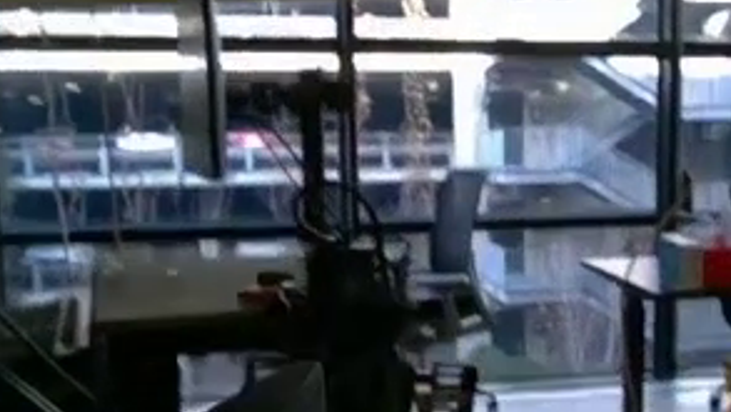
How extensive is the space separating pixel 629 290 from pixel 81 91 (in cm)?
247.7

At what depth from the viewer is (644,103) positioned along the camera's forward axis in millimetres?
4053

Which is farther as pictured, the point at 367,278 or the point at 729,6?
the point at 729,6

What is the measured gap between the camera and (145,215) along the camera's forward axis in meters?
3.784

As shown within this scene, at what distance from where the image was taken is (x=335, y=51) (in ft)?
12.982

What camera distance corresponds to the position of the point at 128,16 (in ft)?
12.579

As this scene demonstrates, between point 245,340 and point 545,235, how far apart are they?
2.870 m

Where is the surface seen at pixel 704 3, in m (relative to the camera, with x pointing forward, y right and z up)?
(4.060, 1.764, 1.053)

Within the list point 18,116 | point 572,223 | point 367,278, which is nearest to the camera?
point 367,278

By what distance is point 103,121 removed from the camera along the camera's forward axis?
3728 mm

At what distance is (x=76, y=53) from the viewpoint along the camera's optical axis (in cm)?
370.0

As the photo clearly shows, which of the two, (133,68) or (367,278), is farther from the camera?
(133,68)

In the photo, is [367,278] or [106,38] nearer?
[367,278]

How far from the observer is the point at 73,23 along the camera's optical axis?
12.522 feet

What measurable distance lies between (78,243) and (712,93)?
10.456 ft

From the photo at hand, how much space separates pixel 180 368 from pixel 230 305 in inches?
4.51

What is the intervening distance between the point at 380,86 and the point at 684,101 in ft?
5.202

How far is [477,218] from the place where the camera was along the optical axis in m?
3.937

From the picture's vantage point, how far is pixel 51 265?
3759mm

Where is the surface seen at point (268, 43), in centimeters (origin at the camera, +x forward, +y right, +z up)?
(393.2, -43.8, 75.5)

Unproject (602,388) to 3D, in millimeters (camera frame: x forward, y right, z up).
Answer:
(3699, 1132, -868)

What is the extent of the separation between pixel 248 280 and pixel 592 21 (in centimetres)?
312.2

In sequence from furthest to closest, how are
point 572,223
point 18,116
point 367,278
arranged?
point 572,223 > point 18,116 > point 367,278
